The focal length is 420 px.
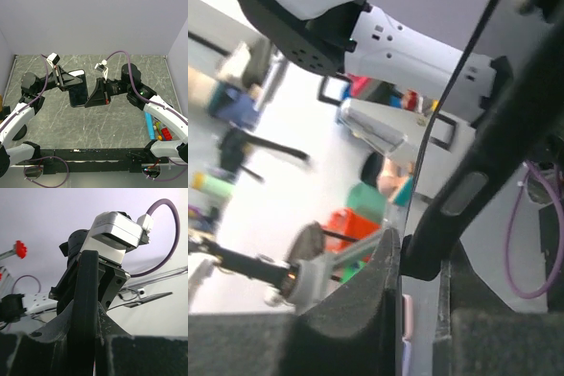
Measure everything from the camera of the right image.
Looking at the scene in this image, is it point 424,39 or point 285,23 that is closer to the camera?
point 285,23

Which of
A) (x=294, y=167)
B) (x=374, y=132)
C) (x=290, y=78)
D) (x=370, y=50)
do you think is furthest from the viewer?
(x=290, y=78)

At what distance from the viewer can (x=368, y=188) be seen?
2813mm

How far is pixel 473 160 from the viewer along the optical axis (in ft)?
0.262

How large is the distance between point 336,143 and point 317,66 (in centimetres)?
259.9

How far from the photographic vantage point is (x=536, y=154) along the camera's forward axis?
0.472 metres

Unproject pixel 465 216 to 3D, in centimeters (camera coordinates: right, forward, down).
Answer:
(2.1, 9.4, 0.7)

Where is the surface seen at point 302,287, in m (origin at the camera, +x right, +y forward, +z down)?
(-0.172, 1.042, 0.239)

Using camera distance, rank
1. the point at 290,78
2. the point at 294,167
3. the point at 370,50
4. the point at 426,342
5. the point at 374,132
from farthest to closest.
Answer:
1. the point at 290,78
2. the point at 294,167
3. the point at 374,132
4. the point at 426,342
5. the point at 370,50

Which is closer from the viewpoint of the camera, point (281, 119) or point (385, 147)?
point (385, 147)

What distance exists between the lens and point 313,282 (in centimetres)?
105.1

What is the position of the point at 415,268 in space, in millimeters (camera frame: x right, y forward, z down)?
(12, 118, 23)

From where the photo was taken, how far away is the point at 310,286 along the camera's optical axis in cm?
104.7

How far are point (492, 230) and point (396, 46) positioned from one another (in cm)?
32.9

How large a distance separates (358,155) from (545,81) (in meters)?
3.009

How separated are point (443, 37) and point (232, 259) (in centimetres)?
65.6

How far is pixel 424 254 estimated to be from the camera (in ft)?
0.366

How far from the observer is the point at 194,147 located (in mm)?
2834

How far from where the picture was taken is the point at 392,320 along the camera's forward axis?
0.090 m

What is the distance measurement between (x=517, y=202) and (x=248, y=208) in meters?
2.237

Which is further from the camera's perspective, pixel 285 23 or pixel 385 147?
pixel 385 147

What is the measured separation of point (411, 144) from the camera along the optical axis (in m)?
0.886

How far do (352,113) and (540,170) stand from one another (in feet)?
1.396
